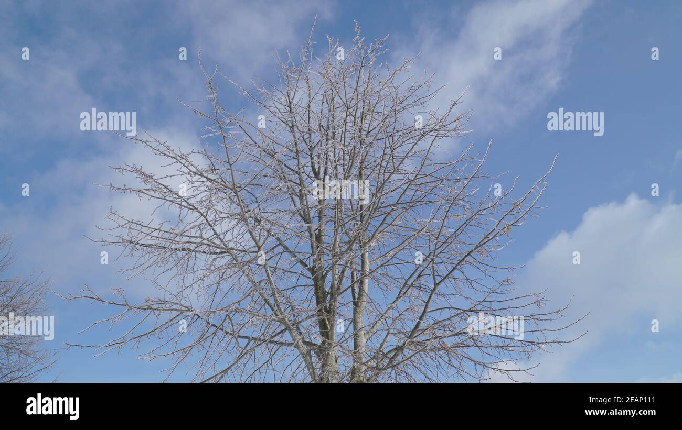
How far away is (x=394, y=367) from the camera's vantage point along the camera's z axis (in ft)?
18.1

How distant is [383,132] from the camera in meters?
6.39

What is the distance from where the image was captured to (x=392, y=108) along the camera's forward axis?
6609 millimetres

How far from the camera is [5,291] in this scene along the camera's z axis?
13094 mm

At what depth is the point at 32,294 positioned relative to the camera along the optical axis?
13500 millimetres

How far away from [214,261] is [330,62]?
10.4 ft

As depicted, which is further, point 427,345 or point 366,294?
point 366,294

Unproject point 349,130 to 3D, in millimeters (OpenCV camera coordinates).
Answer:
(107, -1116, 6613)

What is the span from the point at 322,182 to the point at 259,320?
2041mm

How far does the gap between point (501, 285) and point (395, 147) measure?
2175 mm

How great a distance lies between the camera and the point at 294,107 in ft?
23.1

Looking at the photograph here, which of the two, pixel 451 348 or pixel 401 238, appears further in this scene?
pixel 401 238

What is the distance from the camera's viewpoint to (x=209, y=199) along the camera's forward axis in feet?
21.3

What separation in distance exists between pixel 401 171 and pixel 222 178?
2.25 meters

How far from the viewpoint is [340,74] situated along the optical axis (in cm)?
709

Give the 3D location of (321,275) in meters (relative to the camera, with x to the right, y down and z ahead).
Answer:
(-0.25, 0.79, 6.46)

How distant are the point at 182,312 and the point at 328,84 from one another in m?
3.62

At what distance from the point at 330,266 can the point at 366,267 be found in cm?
59

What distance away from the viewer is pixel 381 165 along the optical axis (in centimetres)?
594

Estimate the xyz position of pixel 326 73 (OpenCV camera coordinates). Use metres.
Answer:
(-0.20, -1.94, 6.82)
